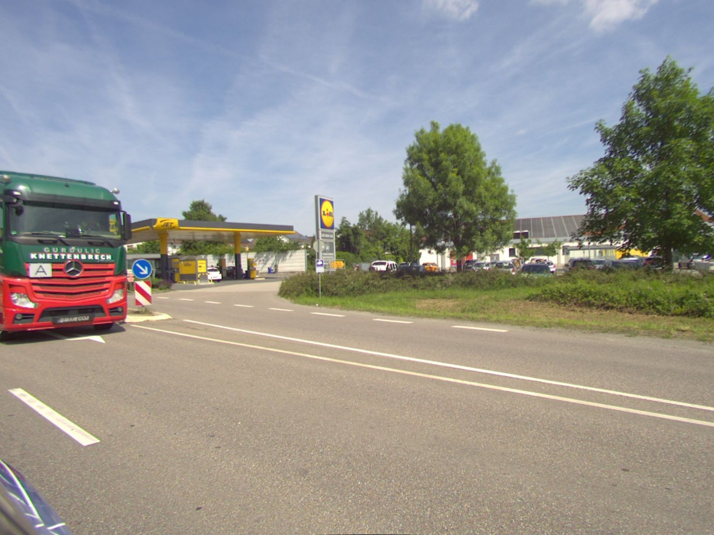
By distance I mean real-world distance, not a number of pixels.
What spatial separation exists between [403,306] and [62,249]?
11.4 meters

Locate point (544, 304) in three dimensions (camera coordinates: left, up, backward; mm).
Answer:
(-6449, -1230, -15037)

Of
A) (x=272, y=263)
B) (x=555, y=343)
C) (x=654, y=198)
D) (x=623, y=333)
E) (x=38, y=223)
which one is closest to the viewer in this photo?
(x=555, y=343)

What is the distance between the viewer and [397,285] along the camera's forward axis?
20.8 meters

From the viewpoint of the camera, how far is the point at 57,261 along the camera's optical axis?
10889 millimetres

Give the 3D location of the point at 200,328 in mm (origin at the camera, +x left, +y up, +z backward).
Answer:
(4203, -1598, -12158)

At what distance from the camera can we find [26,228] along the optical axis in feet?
37.8

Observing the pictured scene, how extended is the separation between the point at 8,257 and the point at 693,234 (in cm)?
2199

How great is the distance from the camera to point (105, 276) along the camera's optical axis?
11.7 m

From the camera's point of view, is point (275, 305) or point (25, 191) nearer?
point (25, 191)

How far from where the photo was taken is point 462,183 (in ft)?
63.3

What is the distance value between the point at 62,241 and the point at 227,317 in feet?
18.0

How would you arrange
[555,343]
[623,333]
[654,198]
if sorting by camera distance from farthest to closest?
[654,198], [623,333], [555,343]

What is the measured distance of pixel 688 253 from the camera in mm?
19586

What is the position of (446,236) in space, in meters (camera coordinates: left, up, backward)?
(-4.97, 1.68, -24.49)

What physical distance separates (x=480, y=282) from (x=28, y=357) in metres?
15.9

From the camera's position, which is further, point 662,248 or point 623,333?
point 662,248

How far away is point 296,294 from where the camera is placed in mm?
23213

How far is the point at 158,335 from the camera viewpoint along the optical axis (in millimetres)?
10972

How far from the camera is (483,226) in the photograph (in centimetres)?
2053

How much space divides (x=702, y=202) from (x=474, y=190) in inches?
343

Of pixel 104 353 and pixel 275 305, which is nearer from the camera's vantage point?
pixel 104 353

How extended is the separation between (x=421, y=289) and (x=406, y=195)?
534 centimetres
